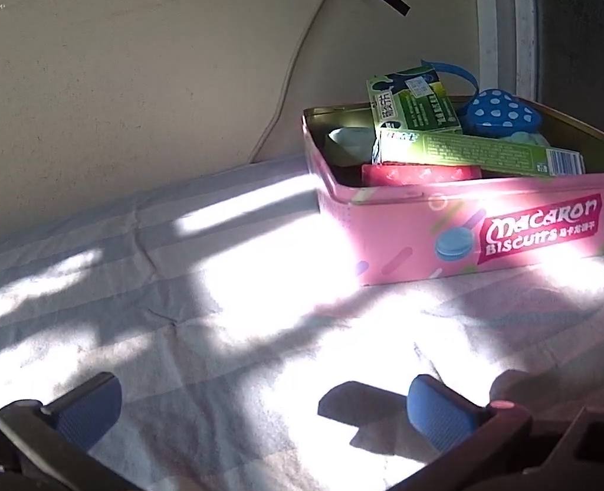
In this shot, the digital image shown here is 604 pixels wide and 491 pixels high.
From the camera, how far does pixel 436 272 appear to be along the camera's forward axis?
30.1 centimetres

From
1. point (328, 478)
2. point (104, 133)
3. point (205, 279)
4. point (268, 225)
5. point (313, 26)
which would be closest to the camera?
point (328, 478)

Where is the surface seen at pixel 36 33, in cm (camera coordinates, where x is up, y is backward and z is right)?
(25.8, -40.6, -30.4)

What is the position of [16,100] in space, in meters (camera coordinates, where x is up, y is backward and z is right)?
(0.182, -0.429, -0.337)

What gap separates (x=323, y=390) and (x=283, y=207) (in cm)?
24.6

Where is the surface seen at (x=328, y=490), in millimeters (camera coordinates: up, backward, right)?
(-107, -172, 14)

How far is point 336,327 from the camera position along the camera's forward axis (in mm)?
268

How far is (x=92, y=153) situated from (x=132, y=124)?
0.205ft

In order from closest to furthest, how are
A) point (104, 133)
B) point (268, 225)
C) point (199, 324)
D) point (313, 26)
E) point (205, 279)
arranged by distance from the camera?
point (199, 324) → point (205, 279) → point (268, 225) → point (104, 133) → point (313, 26)

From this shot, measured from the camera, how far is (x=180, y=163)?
55.5cm

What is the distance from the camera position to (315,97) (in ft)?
1.94

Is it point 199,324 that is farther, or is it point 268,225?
point 268,225

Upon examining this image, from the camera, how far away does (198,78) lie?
517 millimetres

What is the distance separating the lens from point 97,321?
0.29m

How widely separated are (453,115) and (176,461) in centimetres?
36.1

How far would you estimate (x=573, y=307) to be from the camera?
0.845ft

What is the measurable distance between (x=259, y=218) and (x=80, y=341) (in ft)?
0.68

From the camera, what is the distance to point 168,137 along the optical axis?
533 millimetres

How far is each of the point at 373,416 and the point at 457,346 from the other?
72 millimetres

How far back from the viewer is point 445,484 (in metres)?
0.06

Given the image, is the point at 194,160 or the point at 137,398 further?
the point at 194,160

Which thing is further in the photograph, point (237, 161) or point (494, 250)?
point (237, 161)

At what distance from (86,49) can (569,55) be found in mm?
685
